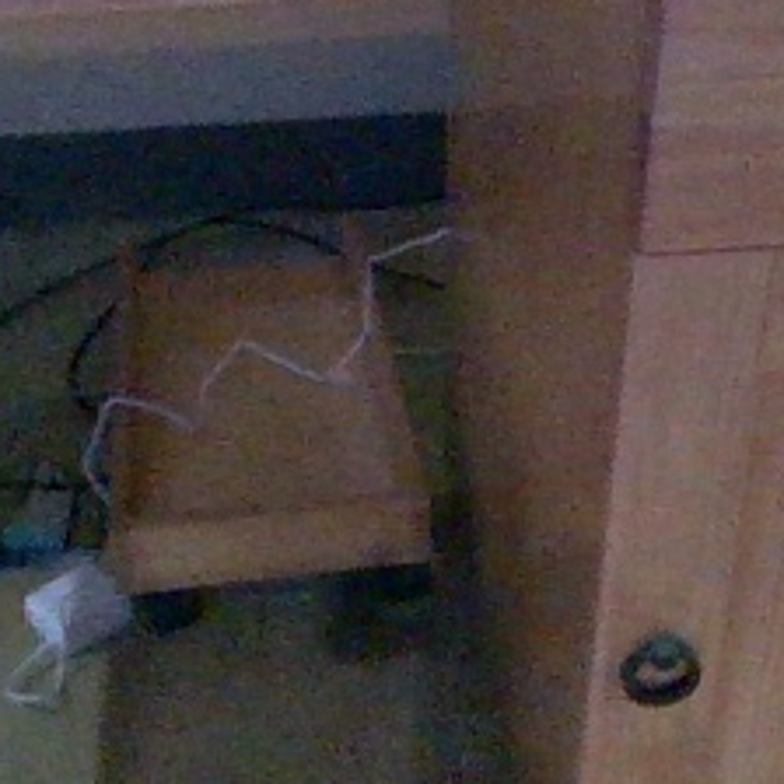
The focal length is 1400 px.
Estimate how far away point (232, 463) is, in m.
1.019
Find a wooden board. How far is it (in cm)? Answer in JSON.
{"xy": [288, 477], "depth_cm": 100.6}
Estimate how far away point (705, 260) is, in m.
0.559
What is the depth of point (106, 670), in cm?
102.8
